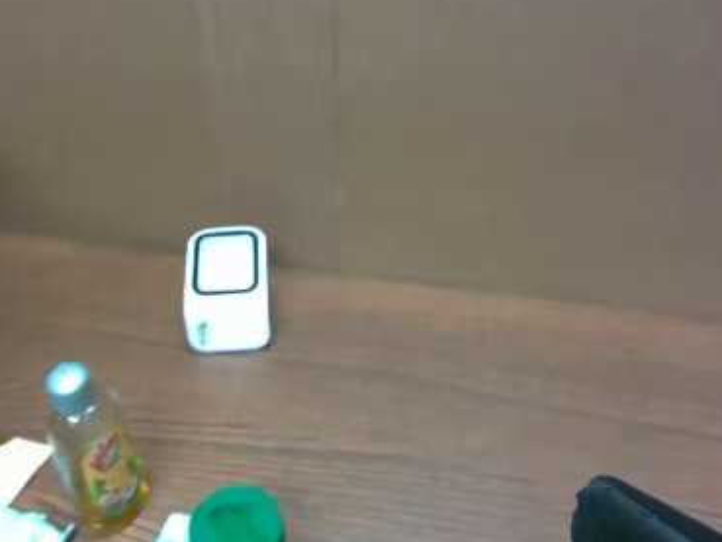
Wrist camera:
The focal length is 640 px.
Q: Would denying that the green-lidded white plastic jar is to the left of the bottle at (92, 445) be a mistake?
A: no
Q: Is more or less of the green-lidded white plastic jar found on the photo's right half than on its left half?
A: less
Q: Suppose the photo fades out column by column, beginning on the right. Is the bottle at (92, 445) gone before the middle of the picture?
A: no
